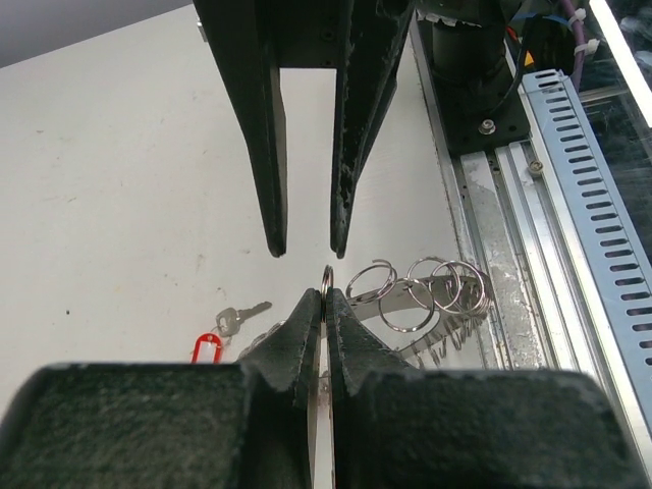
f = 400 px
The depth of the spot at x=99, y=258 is 41.9 centimetres.
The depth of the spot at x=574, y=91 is 35.5 centimetres.
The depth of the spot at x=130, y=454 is 3.0 centimetres.
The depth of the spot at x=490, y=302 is 30.5 centimetres.
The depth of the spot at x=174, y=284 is 38.2 centimetres.
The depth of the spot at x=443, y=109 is 37.1 centimetres.
